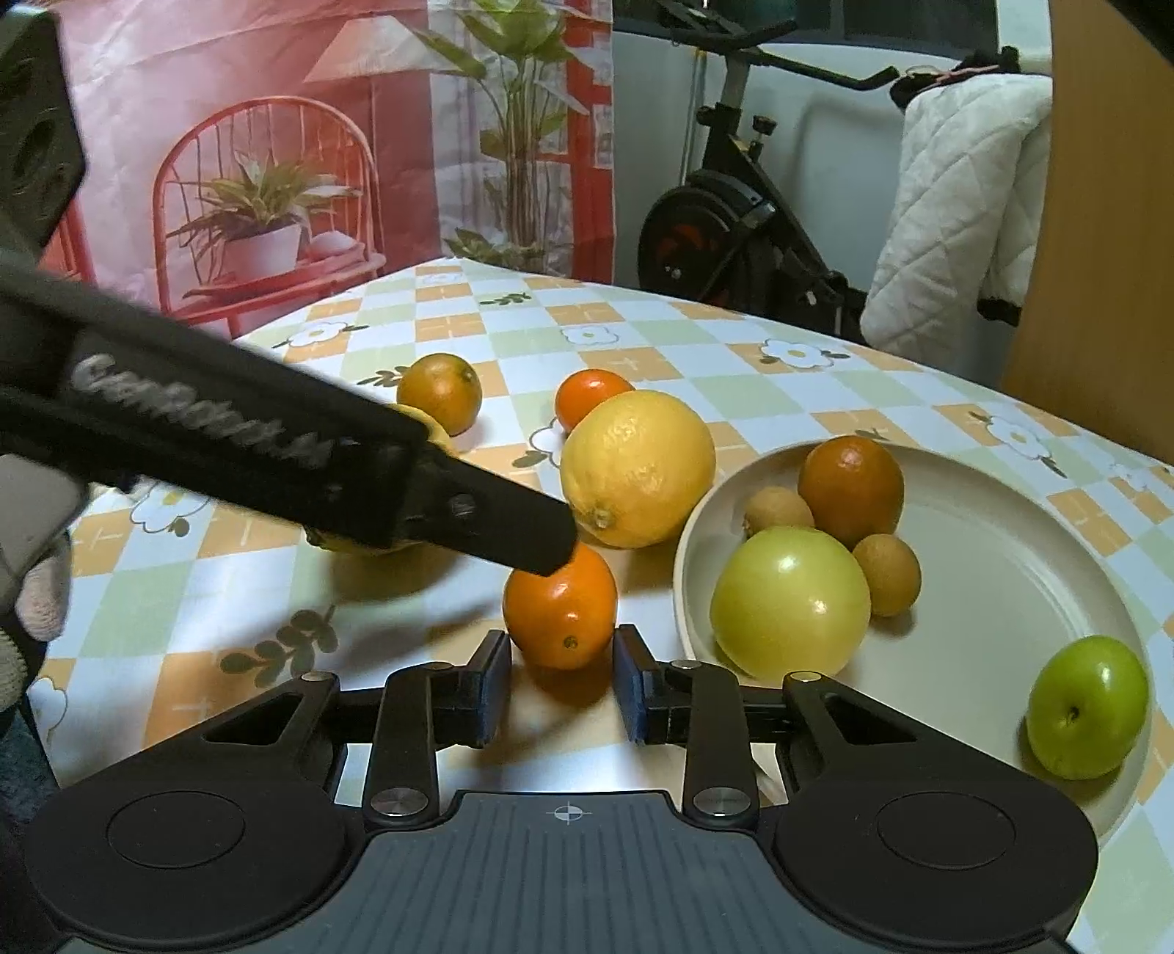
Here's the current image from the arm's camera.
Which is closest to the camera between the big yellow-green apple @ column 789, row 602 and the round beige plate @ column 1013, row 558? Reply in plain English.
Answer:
Of the big yellow-green apple @ column 789, row 602 and the round beige plate @ column 1013, row 558, the camera is closer to the big yellow-green apple.
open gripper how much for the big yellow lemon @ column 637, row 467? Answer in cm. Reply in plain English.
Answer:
Edge to edge, the big yellow lemon @ column 637, row 467 spans 5.8 cm.
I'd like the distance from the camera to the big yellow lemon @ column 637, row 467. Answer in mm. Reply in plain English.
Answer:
In camera coordinates, the big yellow lemon @ column 637, row 467 has a depth of 183 mm.
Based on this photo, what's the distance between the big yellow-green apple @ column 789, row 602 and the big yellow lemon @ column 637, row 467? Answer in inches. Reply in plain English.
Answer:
The segment joining the big yellow-green apple @ column 789, row 602 and the big yellow lemon @ column 637, row 467 has a length of 2.8 in.
